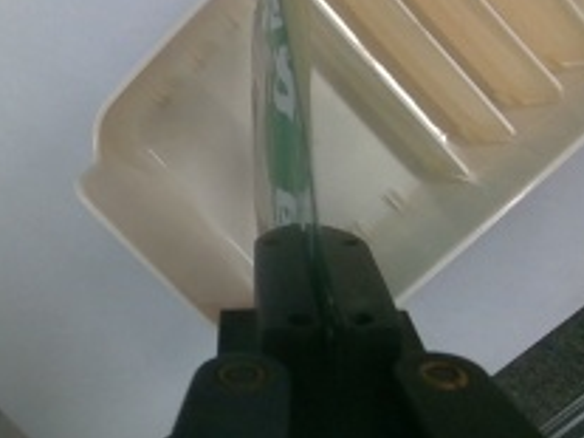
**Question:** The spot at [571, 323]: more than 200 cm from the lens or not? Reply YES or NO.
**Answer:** NO.

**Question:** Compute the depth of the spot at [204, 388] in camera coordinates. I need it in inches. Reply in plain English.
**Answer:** The camera sees the spot at [204, 388] at a depth of 3 in.

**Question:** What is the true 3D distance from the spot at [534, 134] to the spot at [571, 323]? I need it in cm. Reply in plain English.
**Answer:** A straight line from the spot at [534, 134] to the spot at [571, 323] would be 98 cm long.

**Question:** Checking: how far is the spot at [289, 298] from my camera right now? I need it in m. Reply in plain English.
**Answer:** In this image, the depth of the spot at [289, 298] is roughly 0.09 m.

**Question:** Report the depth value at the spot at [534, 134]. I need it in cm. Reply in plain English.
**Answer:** From the viewpoint of this photo, the spot at [534, 134] is 27 cm away.

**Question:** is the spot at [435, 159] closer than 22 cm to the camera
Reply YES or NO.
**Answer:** NO.

